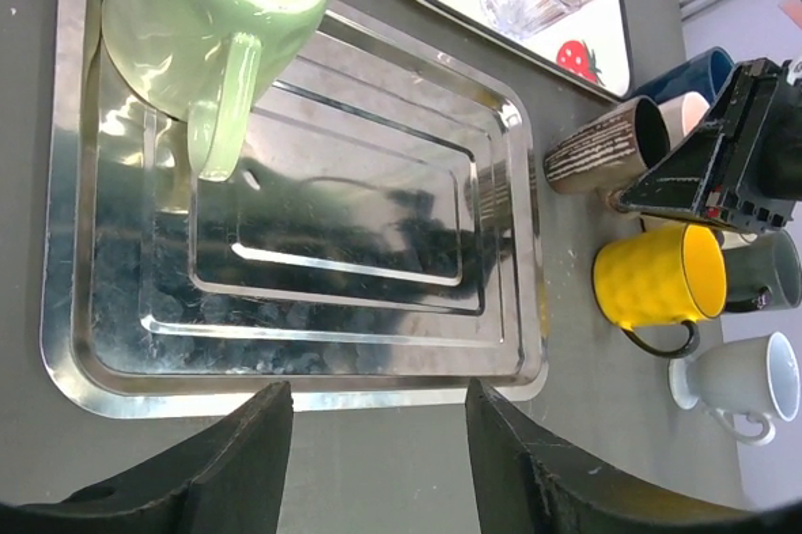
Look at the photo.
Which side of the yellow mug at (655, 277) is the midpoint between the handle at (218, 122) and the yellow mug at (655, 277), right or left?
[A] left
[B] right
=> [A] left
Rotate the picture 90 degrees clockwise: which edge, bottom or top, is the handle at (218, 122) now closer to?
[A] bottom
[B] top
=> [B] top
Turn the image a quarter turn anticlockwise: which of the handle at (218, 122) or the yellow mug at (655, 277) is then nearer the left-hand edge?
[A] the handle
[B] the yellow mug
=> [A] the handle
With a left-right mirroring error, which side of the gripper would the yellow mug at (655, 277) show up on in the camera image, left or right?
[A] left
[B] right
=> [A] left
